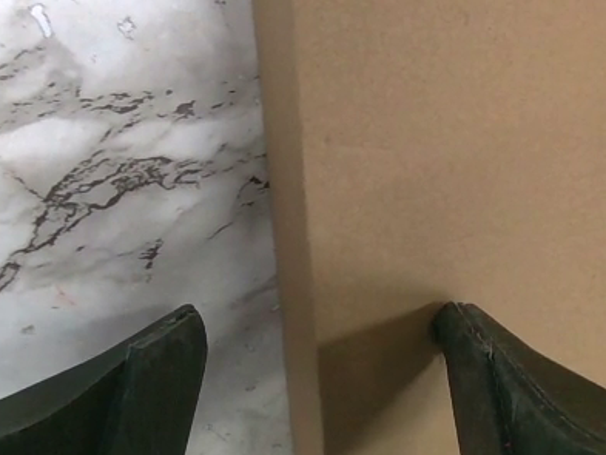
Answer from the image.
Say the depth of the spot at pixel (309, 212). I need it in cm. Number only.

12.7

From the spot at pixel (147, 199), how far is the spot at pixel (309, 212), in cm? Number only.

4.4

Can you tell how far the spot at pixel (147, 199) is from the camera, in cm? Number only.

14.9

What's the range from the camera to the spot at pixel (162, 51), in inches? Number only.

5.6

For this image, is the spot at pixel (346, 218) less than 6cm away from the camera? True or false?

False.

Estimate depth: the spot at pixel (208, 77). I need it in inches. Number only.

5.8

